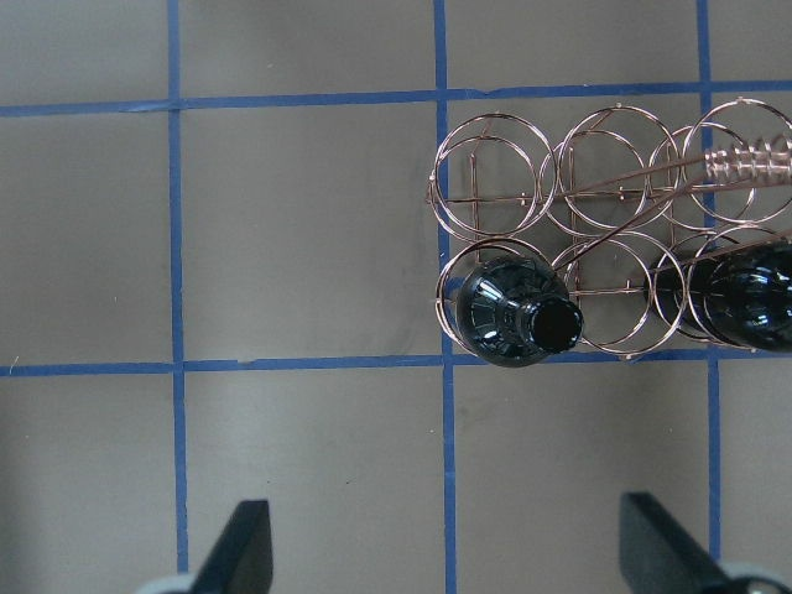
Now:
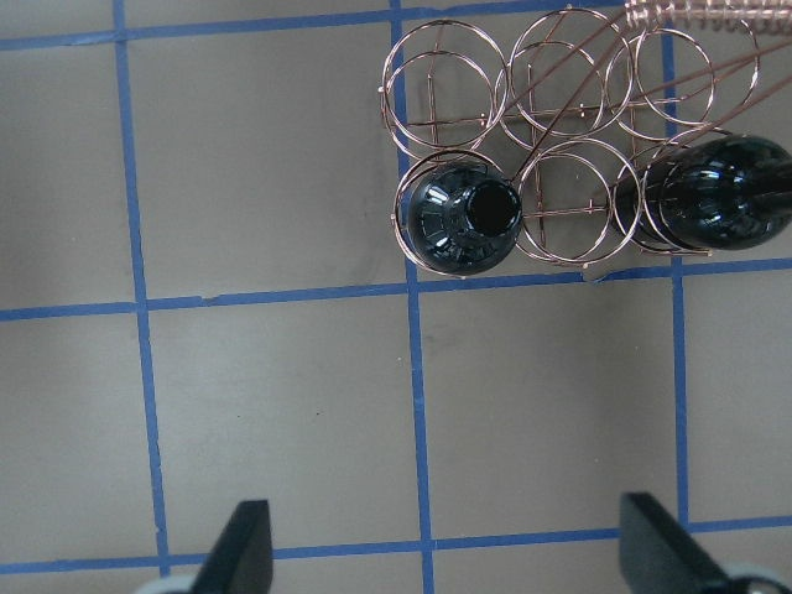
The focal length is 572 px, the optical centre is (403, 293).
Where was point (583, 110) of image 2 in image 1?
[623, 193]
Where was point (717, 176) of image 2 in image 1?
[766, 281]
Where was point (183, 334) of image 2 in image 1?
[218, 397]
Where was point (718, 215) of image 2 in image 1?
[766, 319]
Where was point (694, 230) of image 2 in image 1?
[740, 330]
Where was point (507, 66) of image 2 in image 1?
[557, 159]
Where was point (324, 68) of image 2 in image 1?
[370, 143]
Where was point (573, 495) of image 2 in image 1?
[603, 578]
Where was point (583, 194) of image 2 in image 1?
[620, 275]
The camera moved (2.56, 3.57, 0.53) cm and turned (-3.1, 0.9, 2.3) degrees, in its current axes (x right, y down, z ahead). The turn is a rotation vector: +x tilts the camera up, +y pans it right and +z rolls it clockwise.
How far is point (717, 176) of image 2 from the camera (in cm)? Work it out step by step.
In image 1: (766, 281)
Lens distortion: small
Without the rotation = (766, 281) rotated by (3.1, -0.9, -2.3) degrees = (753, 236)
Disparity in y = 236 - 176 = 60 px
Pixels from centre = 236 - 293 = -57 px
Depth = (focal length × move down - pixels from centre × move ahead) / disparity = (572 × 3.57 - (-57) × 0.53) / 60 = (2042.04 - (-30.21)) / 60 = 2072.25 / 60 = 34.5 cm
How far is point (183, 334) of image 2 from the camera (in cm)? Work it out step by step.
In image 1: (218, 397)
Lens distortion: small
Without the rotation = (218, 397) rotated by (3.1, -0.9, -2.3) degrees = (213, 373)
Disparity in y = 373 - 334 = 39 px
Pixels from centre = 373 - 293 = 80 px
Depth = (focal length × move down - pixels from centre × move ahead) / disparity = (572 × 3.57 - 80 × 0.53) / 39 = (2042.04 - 42.4) / 39 = 1999.64 / 39 = 51.3 cm
